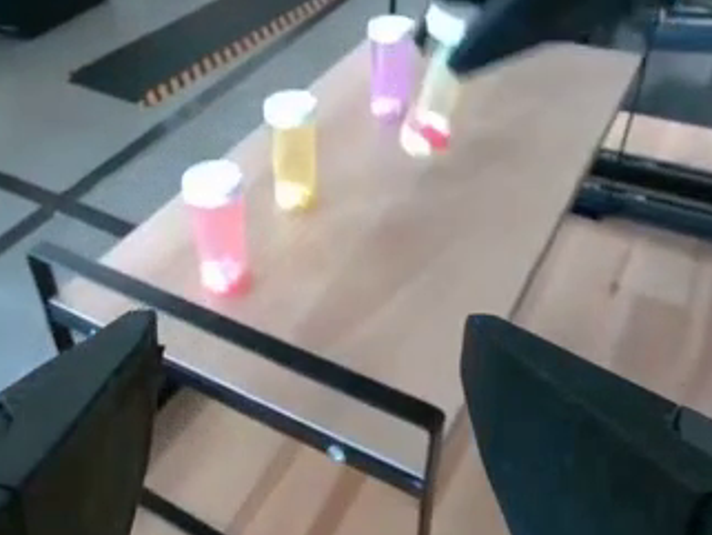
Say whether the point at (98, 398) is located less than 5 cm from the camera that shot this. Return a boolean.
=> false
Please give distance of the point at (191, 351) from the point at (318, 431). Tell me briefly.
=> The distance is about 7.0 cm.
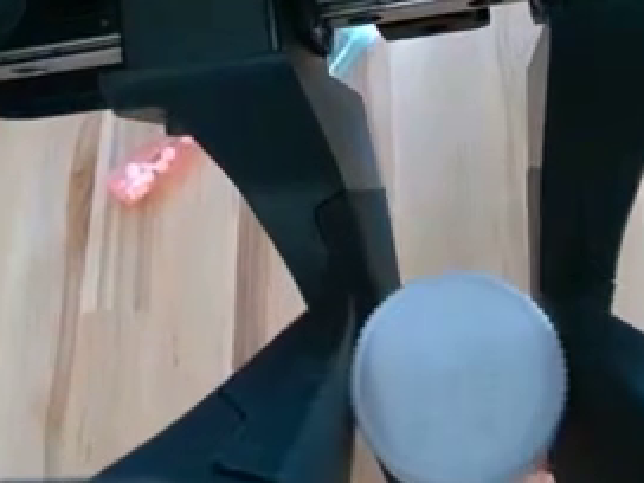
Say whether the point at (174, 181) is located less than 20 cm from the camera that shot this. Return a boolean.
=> false
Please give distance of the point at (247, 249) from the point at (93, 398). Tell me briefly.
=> The distance is about 11.4 cm.
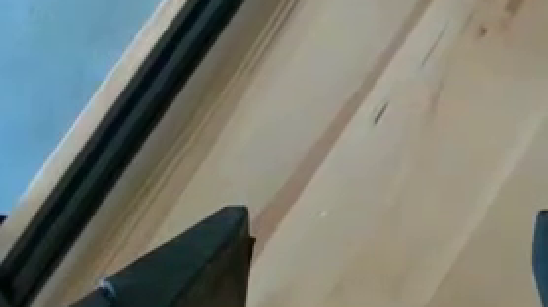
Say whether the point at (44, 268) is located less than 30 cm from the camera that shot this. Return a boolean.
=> false
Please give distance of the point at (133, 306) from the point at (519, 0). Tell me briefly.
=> The distance is about 32.1 cm.
